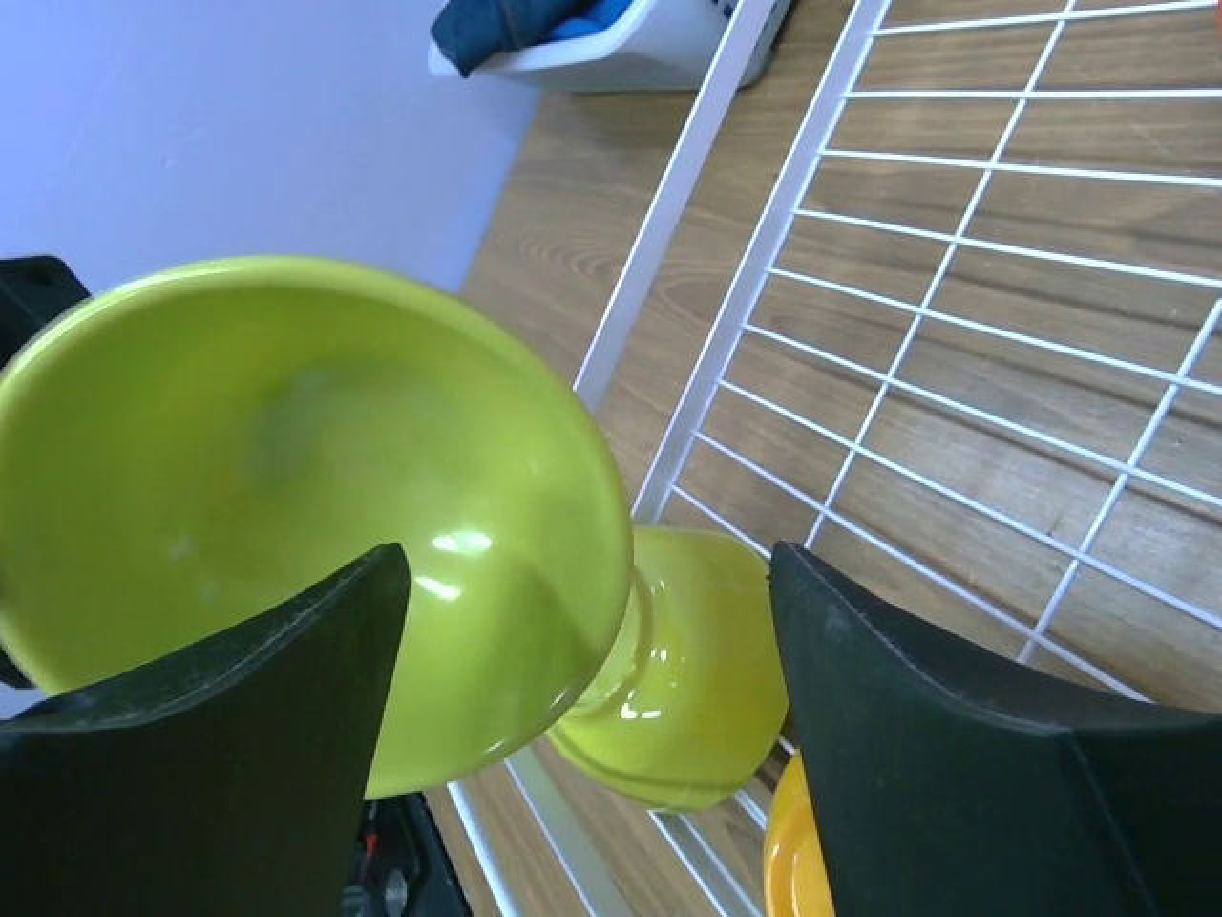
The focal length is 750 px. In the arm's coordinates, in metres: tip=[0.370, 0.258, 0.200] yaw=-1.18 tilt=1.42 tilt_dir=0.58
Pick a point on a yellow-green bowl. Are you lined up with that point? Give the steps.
Yellow-green bowl: at (222, 428)
Spot straight below the gripper: (585, 561)
Offset right in the picture ≈ -0.039 m
Offset up in the picture ≈ 0.025 m
Picture right, in the arm's axes = (cos(yaw), sin(yaw)) = (cos(-1.18), sin(-1.18)) = (0.381, -0.925)
Picture up, in the arm's axes = (-sin(yaw), cos(yaw)) = (0.925, 0.381)
Move = offset right × picture right + offset up × picture up = -0.039 × (0.381, -0.925) + 0.025 × (0.925, 0.381) = (0.008, 0.046) m
Goal = tip + move = (0.370, 0.258) + (0.008, 0.046) = (0.378, 0.304) m
Length of the move = √(0.008² + 0.046²) = 0.047 m
Lined up (within 0.02 m)? 0.047 ≥ 0.02, so no
